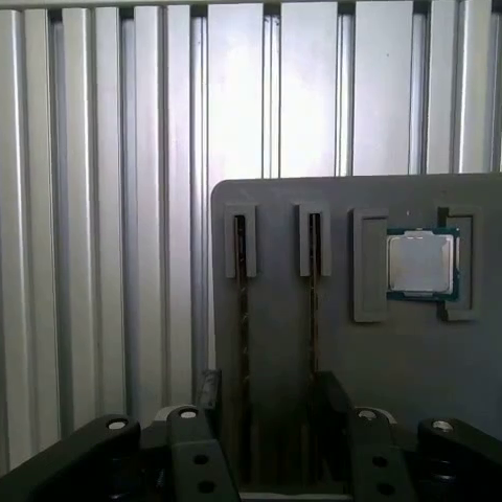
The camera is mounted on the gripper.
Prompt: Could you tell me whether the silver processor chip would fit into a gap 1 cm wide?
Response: No

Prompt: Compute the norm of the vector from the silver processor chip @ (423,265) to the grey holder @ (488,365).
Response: About 6.8 cm, straight-line.

